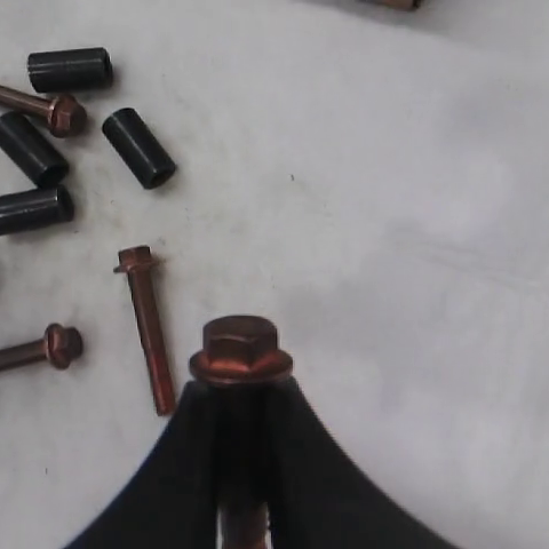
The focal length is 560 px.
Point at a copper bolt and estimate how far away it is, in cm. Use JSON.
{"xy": [135, 260], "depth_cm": 23.5}
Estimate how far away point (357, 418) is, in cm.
23.6
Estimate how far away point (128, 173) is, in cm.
24.8
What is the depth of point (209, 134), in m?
0.248
